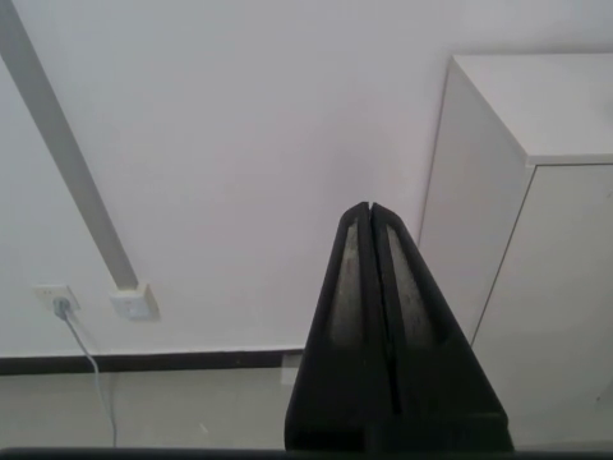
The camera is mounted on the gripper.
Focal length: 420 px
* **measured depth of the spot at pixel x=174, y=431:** 88 centimetres
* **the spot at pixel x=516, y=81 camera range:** 43 centimetres
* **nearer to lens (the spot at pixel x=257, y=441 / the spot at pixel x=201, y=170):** the spot at pixel x=201, y=170
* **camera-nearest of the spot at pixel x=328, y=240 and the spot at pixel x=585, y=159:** the spot at pixel x=585, y=159
